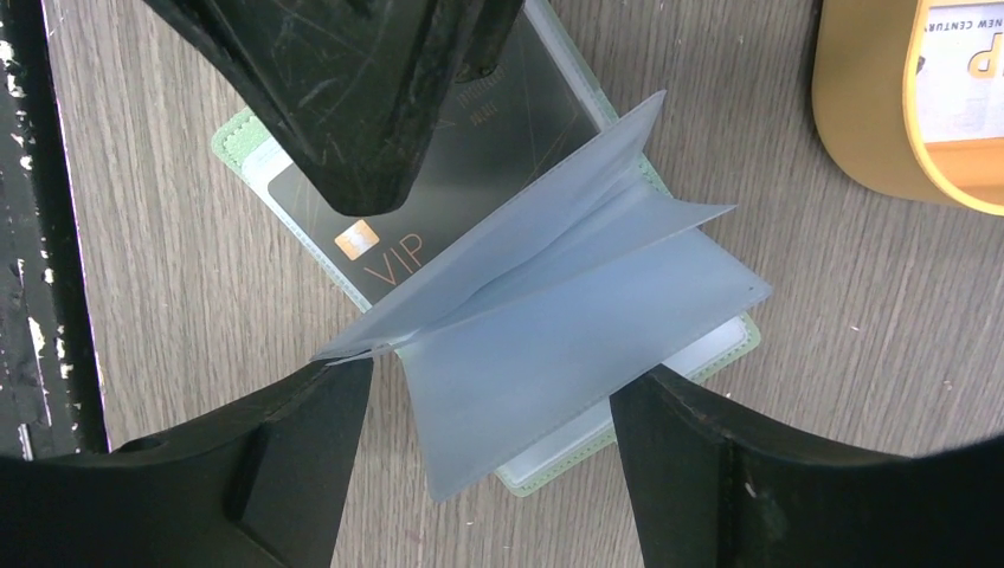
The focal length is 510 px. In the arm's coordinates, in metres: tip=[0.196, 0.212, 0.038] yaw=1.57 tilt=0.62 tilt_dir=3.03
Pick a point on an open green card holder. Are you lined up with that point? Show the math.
Open green card holder: at (539, 481)
Going straight down, the gripper lands at: (485, 352)
Offset right in the picture ≈ 0.021 m
Offset up in the picture ≈ -0.059 m
Picture right, in the arm's axes = (cos(yaw), sin(yaw)) = (cos(1.57), sin(1.57)) = (0.001, 1.000)
Picture up, in the arm's axes = (-sin(yaw), cos(yaw)) = (-1.000, 0.001)
Move = offset right * picture right + offset up * picture up = 0.021 * (0.001, 1.000) + (-0.059) * (-1.000, 0.001) = (0.059, 0.021) m
Goal = tip + move = (0.196, 0.212) + (0.059, 0.021) = (0.255, 0.233) m
Distance to move = sqrt(0.059^2 + 0.021^2) = 0.063 m
Lined up (within 0.02 m)? 0.063 >= 0.02, so no
